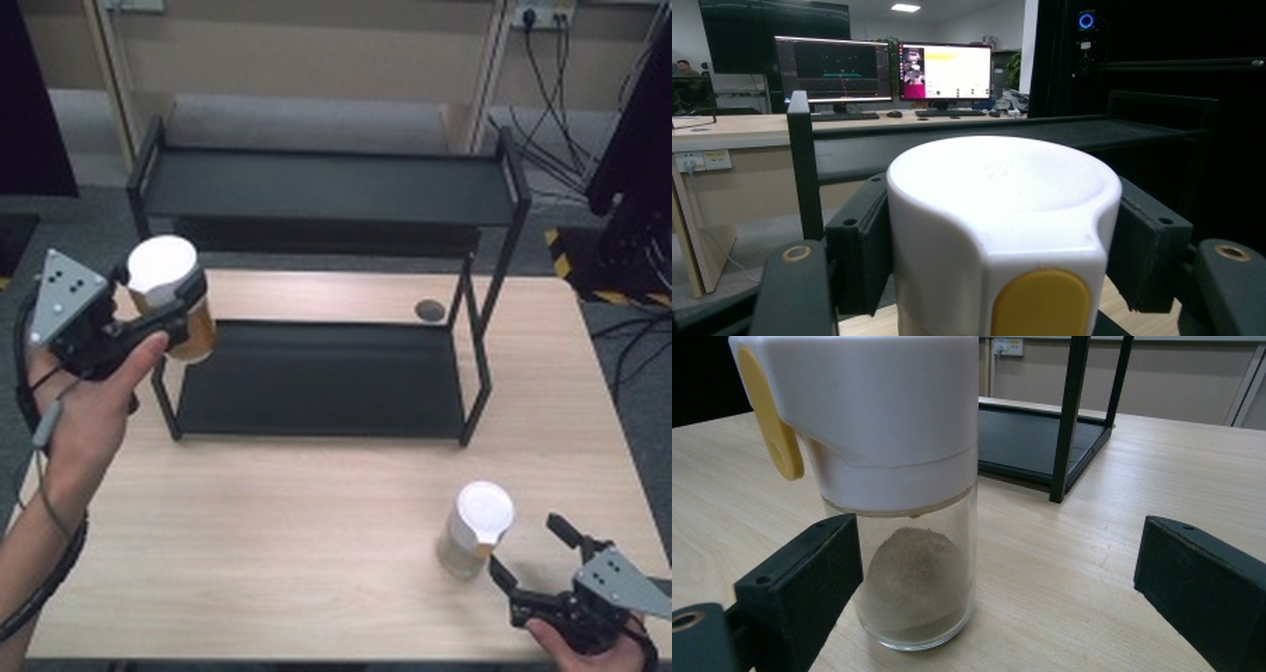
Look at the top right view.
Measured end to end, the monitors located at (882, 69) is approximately 58.4 centimeters.
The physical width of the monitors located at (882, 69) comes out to 34.9 centimeters.
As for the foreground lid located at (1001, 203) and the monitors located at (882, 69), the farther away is the monitors.
